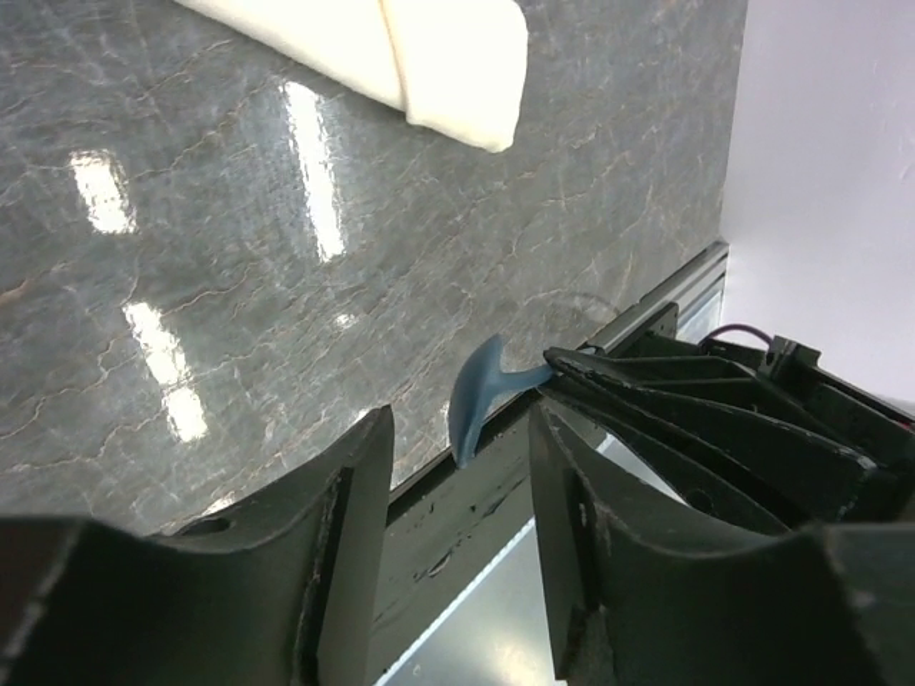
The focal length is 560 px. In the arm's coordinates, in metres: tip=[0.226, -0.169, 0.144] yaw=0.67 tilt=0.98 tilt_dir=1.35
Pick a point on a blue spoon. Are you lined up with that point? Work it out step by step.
Blue spoon: pixel (481, 382)
Where the gripper would land if lowered vertically: (212, 321)
Offset right in the picture ≈ 0.032 m
Offset up in the picture ≈ -0.006 m
Picture right, in the arm's axes = (cos(yaw), sin(yaw)) = (cos(0.67), sin(0.67)) = (0.784, 0.621)
Picture up, in the arm's axes = (-sin(yaw), cos(yaw)) = (-0.621, 0.784)
Move = offset right × picture right + offset up × picture up = 0.032 × (0.784, 0.621) + (-0.006) × (-0.621, 0.784) = (0.029, 0.015) m
Target = tip + move = (0.226, -0.169) + (0.029, 0.015) = (0.255, -0.154) m
Distance to move = √(0.029² + 0.015²) = 0.033 m
Lined up (within 0.02 m)? 0.033 ≥ 0.02, so no
